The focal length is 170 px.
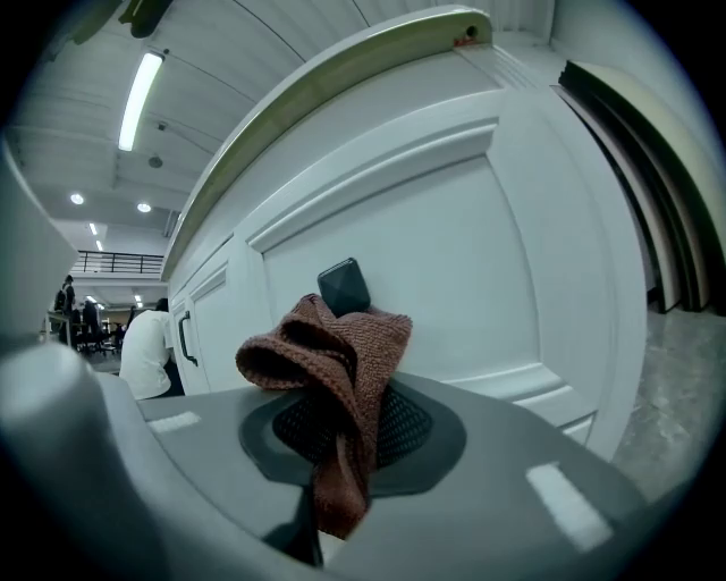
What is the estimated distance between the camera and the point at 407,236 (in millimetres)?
99

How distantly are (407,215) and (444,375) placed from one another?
100 millimetres

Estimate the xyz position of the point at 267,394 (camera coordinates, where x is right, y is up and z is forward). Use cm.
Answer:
(-4.5, -5.2, 6.6)

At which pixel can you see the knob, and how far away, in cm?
(344,287), 10.5 cm

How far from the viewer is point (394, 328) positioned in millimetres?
94

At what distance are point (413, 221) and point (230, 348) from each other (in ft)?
0.915

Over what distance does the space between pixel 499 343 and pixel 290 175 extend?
8.33 inches

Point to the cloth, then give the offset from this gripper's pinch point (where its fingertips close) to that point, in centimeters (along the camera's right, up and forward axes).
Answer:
(336,375), offset (-0.6, 1.0, -3.0)

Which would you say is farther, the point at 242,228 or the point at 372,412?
the point at 242,228

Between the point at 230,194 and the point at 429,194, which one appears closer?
the point at 429,194

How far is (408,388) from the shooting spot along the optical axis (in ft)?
0.248

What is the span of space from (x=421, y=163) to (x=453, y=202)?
0.031 m

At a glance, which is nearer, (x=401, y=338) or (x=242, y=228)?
(x=401, y=338)

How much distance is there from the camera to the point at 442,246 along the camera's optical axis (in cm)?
9.1

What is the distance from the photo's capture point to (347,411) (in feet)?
0.240

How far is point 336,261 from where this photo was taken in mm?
121

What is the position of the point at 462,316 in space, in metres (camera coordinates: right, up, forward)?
(0.056, -0.017, 0.087)

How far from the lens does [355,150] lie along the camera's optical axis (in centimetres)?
10.3

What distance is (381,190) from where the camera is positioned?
0.104m
